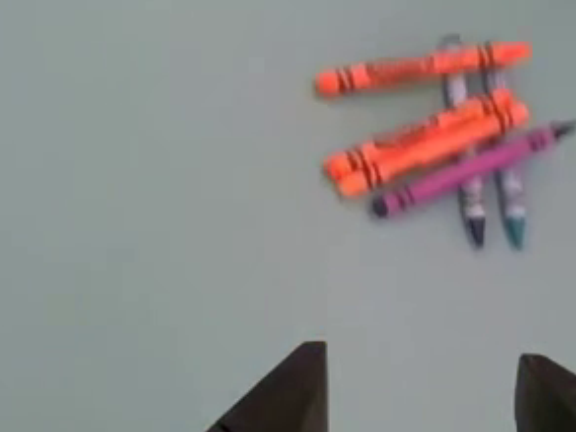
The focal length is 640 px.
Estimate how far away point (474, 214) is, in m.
0.27
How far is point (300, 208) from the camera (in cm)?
25.4
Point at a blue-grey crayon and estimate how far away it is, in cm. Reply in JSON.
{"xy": [452, 81], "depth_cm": 27.3}
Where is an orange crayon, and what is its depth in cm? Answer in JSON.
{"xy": [484, 105], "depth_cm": 26.7}
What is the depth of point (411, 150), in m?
0.26
